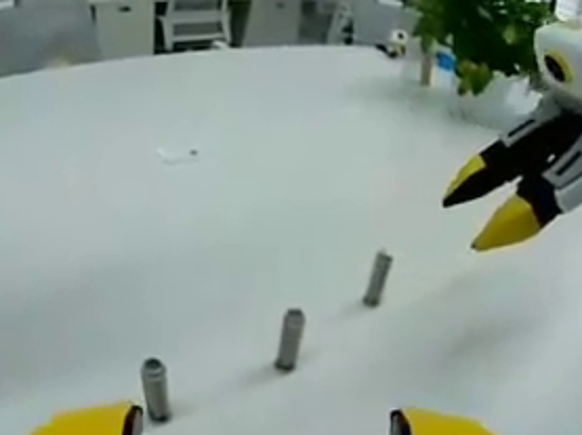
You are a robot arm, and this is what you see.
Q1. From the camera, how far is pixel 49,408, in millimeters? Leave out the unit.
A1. 259

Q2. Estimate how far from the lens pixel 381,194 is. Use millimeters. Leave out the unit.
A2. 575

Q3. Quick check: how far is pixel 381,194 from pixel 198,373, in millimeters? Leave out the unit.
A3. 354

